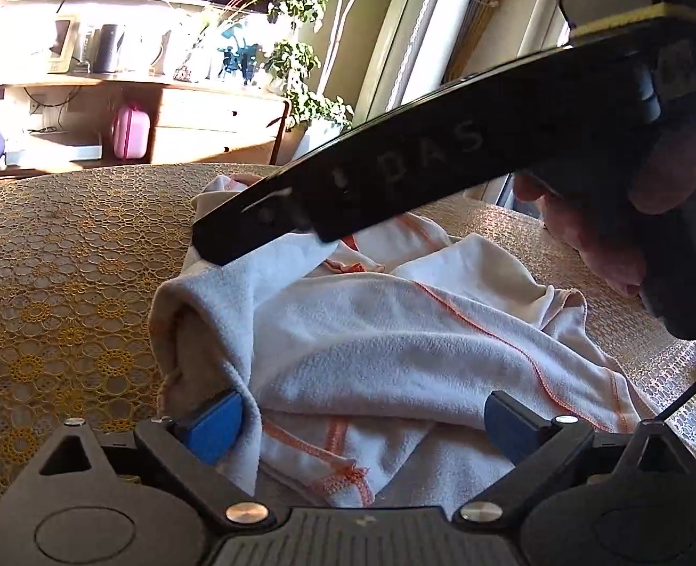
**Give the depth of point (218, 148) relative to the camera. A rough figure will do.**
Approximately 143cm

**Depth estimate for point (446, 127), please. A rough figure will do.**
Approximately 8cm

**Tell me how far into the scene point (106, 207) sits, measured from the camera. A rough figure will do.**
Approximately 31cm

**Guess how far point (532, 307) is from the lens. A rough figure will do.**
Approximately 32cm

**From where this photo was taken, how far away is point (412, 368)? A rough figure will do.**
Approximately 19cm

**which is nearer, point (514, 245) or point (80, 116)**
Point (514, 245)

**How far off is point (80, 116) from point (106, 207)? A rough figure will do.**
Approximately 150cm

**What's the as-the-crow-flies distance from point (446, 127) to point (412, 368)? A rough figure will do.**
Approximately 14cm

